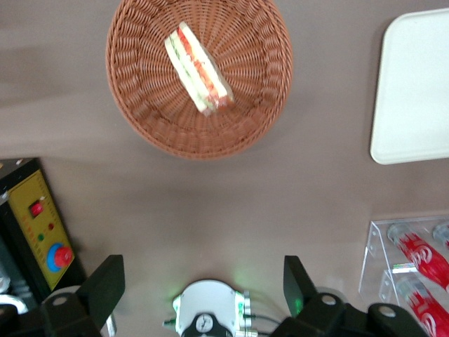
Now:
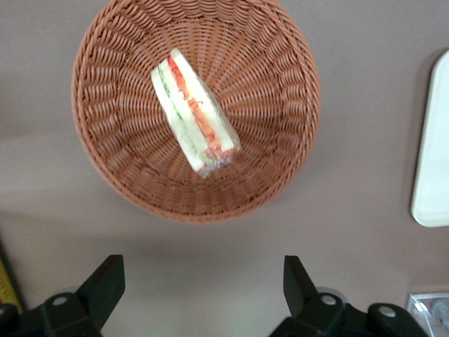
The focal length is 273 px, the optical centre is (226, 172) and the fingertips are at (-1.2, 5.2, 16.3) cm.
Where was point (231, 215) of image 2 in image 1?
[227, 152]
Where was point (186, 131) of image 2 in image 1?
[193, 84]
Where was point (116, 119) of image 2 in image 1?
[137, 79]
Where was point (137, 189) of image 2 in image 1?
[155, 134]
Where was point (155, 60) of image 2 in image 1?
[167, 31]
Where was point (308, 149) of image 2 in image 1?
[284, 99]
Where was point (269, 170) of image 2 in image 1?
[256, 117]
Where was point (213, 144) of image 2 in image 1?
[213, 92]
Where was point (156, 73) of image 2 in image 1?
[168, 41]
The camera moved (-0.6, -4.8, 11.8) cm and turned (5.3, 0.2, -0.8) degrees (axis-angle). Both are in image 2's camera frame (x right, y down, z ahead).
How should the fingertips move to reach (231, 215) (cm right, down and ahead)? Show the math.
In image 1: (227, 152)
Lens distortion: small
With the camera's turn undone = (227, 152) rotated by (-5.3, -0.2, 0.8) degrees = (226, 177)
Parallax in y = 177 − 215 = -38 px
Pixels from centre = 177 − 172 = 5 px
Depth = (focal length × move down − pixels from centre × move ahead) / parallax = (273 × (-4.8) − 5 × 11.8) / (-38) = (-1310.4 − 59) / (-38) = -1369.4 / (-38) = 36.0 cm
Right of the camera = (x − centre x) × depth / focal length = (231 − 226) × 36.0 / 273 = 0.7 cm
Down from the camera = (y − centre y) × depth / focal length = (215 − 172) × 36.0 / 273 = 5.7 cm
Offset = (right, down, depth) − fingertips = (0.7, 5.7, 36.0) − (-1.2, 5.2, 16.3) = (1.9, 0.5, 19.7) cm
If I closed now, would that point be between the fingertips? no
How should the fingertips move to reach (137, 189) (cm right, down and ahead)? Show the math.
In image 1: (155, 134)
Lens distortion: small
With the camera's turn undone = (155, 134) rotated by (-5.3, -0.2, 0.8) degrees = (155, 158)
Parallax in y = 158 − 189 = -31 px
Pixels from centre = 158 − 172 = -14 px
Depth = (focal length × move down − pixels from centre × move ahead) / parallax = (273 × (-4.8) − (-14) × 11.8) / (-31) = (-1310.4 − (-165.2)) / (-31) = -1145.2 / (-31) = 36.9 cm
Right of the camera = (x − centre x) × depth / focal length = (137 − 226) × 36.9 / 273 = -12.0 cm
Down from the camera = (y − centre y) × depth / focal length = (189 − 172) × 36.9 / 273 = 2.3 cm
Offset = (right, down, depth) − fingertips = (-12.0, 2.3, 36.9) − (-1.2, 5.2, 16.3) = (-10.8, -2.9, 20.6) cm
If I closed now, would that point be between the fingertips? no
